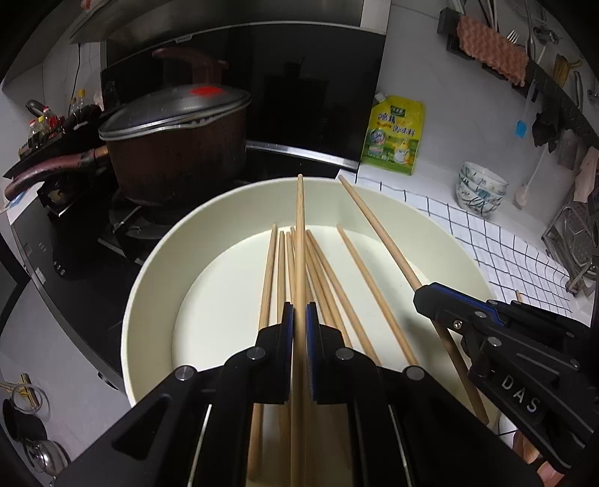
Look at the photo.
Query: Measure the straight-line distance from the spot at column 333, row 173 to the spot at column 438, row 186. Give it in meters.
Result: around 0.267 m
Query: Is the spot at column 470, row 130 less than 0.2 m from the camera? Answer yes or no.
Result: no
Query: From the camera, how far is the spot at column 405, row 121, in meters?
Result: around 0.406 m
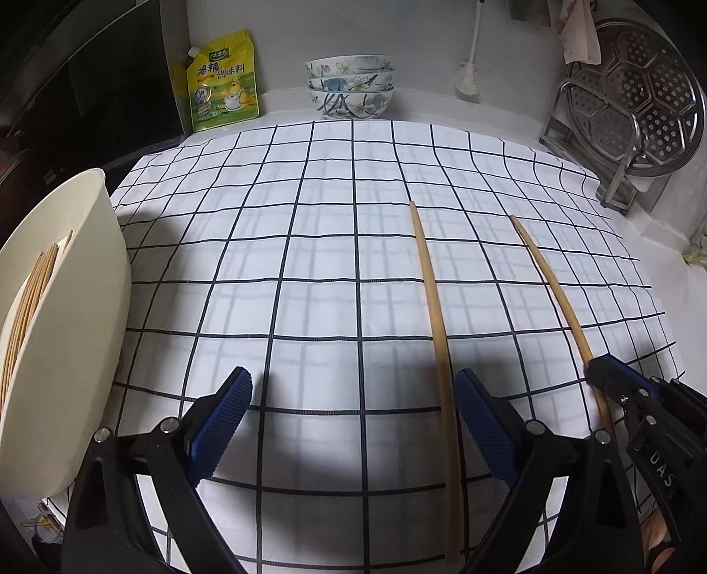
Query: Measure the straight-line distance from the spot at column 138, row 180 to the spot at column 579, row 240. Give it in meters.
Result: around 0.518 m
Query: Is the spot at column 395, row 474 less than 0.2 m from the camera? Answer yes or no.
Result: yes
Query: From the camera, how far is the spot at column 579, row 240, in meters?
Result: around 0.201 m
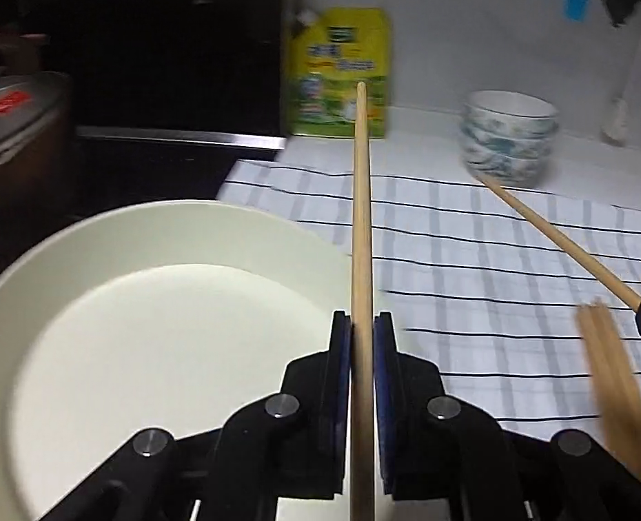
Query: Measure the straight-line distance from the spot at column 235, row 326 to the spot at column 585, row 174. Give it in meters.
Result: around 0.528 m
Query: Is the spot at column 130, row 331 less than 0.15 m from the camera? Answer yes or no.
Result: no
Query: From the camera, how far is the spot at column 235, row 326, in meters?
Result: around 0.297 m
